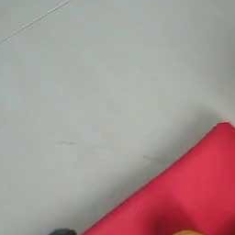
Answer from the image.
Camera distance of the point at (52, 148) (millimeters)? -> 662 mm
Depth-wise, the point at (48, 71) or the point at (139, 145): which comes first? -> The point at (139, 145)
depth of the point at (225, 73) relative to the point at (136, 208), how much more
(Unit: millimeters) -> 103 mm
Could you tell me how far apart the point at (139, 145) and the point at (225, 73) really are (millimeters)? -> 168 mm
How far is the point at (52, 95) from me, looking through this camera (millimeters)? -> 721 mm
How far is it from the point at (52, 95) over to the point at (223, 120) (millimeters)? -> 269 mm
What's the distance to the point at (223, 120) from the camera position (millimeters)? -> 609 mm
